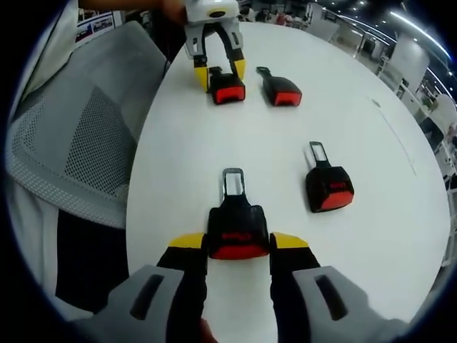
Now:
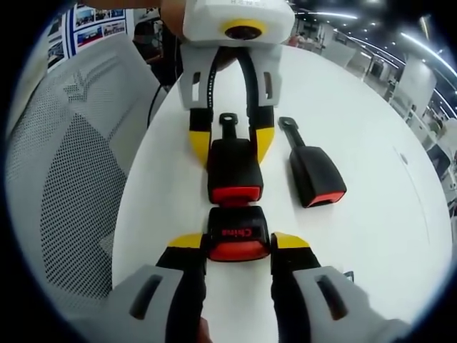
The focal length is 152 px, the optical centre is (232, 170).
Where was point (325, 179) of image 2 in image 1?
[284, 87]
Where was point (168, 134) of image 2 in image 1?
[179, 83]
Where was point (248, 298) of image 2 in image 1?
[241, 155]
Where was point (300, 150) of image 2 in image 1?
[269, 78]
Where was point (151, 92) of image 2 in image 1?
[160, 62]
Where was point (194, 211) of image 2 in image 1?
[201, 112]
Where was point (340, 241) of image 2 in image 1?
[308, 130]
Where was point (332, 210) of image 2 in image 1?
[298, 113]
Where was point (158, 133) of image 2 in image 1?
[171, 83]
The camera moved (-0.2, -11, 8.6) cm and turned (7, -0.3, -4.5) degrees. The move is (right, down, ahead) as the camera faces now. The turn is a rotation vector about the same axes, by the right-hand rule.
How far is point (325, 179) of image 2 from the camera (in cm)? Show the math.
Same point in image 1: (284, 87)
Lens distortion: too large to triangulate
Depth by eye ≈ 13.8 cm
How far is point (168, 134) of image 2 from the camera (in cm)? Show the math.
Same point in image 1: (179, 83)
Lens distortion: too large to triangulate
Depth by eye ≈ 21.7 cm
